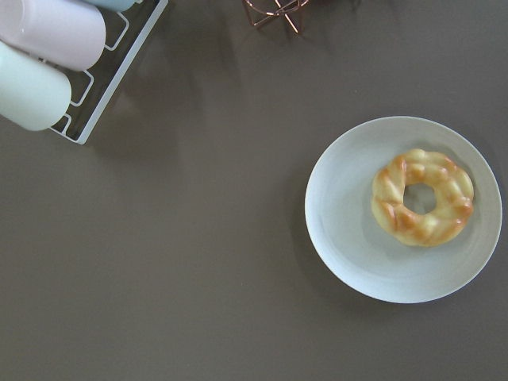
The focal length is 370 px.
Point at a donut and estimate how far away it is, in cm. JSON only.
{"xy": [429, 229], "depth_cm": 38.3}
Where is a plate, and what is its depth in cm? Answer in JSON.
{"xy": [389, 270], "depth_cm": 40.3}
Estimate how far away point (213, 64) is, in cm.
46.5
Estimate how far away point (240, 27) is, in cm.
46.5
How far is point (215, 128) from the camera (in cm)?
45.6
